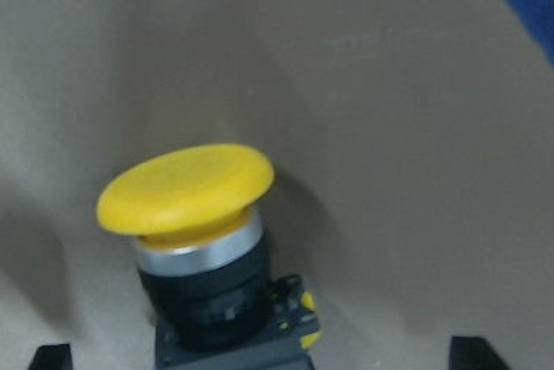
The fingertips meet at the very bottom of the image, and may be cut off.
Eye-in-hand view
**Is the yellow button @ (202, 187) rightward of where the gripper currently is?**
nope

